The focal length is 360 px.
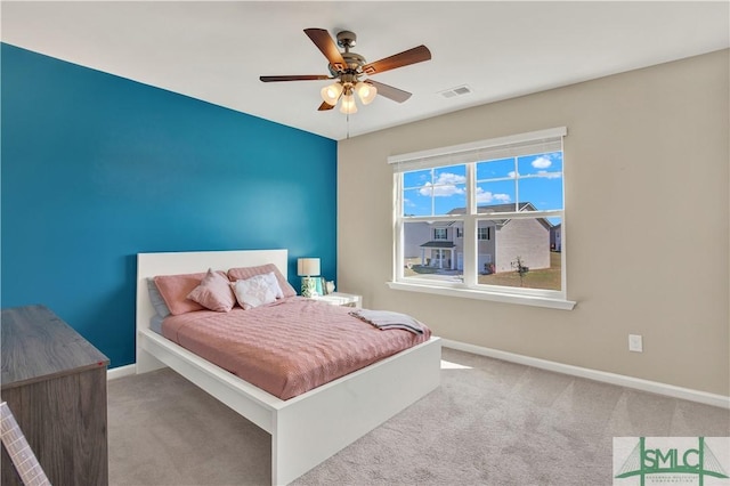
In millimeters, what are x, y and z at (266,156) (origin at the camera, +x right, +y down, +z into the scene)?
(-1137, -992, 4125)

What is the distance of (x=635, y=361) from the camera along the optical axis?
9.29 feet

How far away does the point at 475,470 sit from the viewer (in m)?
1.86

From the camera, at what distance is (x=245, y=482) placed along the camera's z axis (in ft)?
5.81

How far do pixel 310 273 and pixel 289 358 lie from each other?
233 cm

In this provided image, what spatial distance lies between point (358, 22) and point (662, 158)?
2.44m

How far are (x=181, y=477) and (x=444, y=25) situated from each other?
2.96m

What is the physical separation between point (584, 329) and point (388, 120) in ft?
9.41

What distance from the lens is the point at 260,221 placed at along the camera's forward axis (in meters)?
4.10

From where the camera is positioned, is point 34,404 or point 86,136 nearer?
point 34,404

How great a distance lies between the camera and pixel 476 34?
2357 millimetres

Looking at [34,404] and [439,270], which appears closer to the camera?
[34,404]

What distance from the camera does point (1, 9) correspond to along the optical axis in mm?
2123

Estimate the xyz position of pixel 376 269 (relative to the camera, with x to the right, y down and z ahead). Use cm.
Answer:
(15, 34, 453)

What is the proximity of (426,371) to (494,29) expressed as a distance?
2.41 meters

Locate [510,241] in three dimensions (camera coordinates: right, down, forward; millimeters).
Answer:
(1464, -17, 3605)

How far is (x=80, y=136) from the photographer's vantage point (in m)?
2.83

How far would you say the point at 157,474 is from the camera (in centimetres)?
182

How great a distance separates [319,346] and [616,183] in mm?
2666

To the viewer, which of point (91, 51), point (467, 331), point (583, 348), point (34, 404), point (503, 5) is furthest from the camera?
point (467, 331)

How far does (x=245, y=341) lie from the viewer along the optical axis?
2.26m

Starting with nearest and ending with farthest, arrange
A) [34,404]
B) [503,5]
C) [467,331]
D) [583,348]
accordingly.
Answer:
[34,404] < [503,5] < [583,348] < [467,331]

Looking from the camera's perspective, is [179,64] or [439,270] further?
[439,270]
